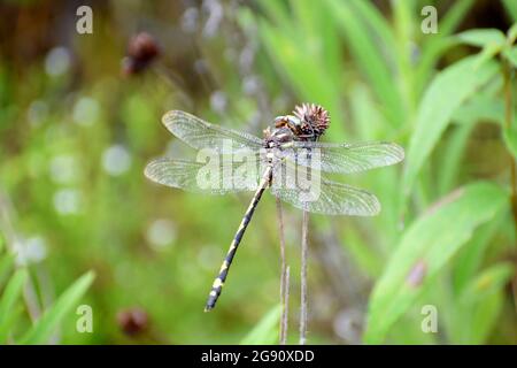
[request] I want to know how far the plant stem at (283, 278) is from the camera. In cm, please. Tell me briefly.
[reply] Around 33.7 centimeters.
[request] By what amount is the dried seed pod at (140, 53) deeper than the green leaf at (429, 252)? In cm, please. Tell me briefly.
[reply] Something like 9.6 centimeters.
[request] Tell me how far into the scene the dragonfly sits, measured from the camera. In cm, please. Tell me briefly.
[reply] It's 37.7 centimeters away.
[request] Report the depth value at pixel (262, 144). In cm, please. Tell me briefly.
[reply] The depth is 38.7 centimeters.
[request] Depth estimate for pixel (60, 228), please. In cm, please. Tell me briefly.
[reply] Roughly 65.0 centimeters.
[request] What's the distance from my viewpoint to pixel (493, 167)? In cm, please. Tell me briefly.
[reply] 66.7 centimeters from the camera.
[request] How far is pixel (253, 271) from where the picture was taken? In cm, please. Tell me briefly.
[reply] Roughly 64.8 centimeters from the viewpoint.
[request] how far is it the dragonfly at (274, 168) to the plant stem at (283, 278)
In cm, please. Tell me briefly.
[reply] That's roughly 5.3 centimeters.
